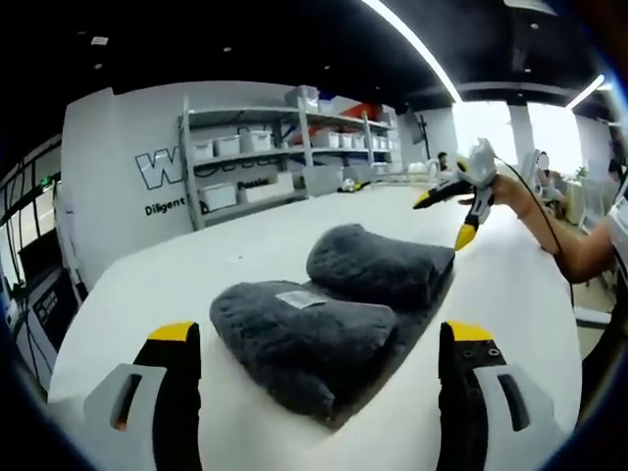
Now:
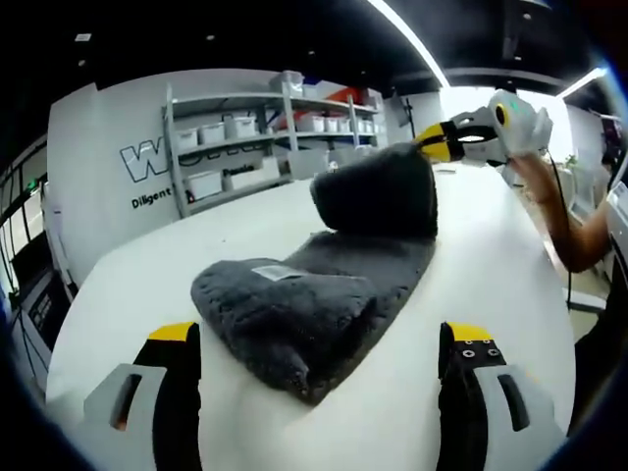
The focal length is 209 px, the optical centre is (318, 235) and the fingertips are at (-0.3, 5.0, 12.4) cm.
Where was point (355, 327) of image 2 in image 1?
[378, 355]
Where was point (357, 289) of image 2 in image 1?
[381, 319]
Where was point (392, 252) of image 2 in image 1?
[411, 278]
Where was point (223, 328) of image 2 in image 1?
[245, 353]
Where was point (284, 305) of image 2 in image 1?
[311, 336]
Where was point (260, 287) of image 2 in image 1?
[286, 316]
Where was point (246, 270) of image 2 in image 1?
[270, 295]
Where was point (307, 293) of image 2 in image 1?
[334, 323]
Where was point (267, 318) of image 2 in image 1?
[294, 347]
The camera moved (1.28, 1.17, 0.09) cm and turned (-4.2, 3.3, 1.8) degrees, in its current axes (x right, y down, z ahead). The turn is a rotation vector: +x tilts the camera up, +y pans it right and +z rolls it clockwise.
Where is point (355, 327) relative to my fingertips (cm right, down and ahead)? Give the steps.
In image 1: (378, 355)
Lens distortion: too large to triangulate
Estimated depth ≈ 14.2 cm
Right of the camera ≈ 2.7 cm
Down from the camera ≈ 6.8 cm
Offset = (right, down, depth) − fingertips = (2.7, 6.8, 14.2) − (-0.3, 5.0, 12.4) = (3.0, 1.8, 1.8) cm
If I closed now, would that point be between the fingertips? no
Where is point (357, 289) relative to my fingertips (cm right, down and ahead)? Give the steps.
In image 1: (381, 319)
Lens distortion: too large to triangulate
Estimated depth ≈ 16.1 cm
Right of the camera ≈ 3.1 cm
Down from the camera ≈ 4.3 cm
Offset = (right, down, depth) − fingertips = (3.1, 4.3, 16.1) − (-0.3, 5.0, 12.4) = (3.4, -0.7, 3.7) cm
If I closed now, would that point be between the fingertips? no
